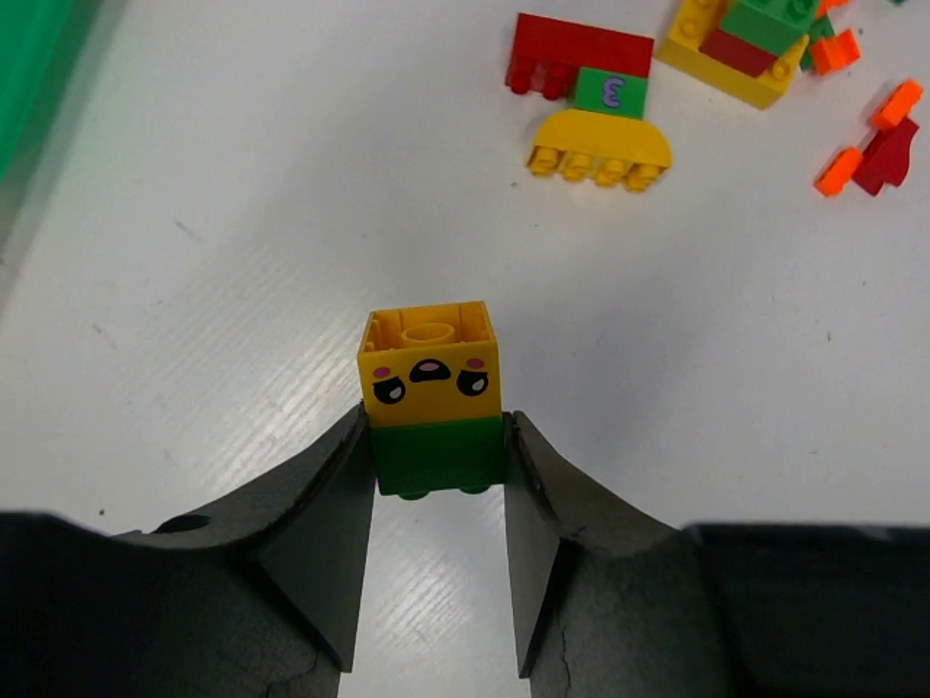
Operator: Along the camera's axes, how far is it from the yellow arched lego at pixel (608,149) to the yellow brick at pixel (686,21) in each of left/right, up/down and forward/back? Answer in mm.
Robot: Right by 42 millimetres, up by 67 millimetres, forward by 15 millimetres.
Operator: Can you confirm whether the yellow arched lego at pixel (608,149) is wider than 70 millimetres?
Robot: No.
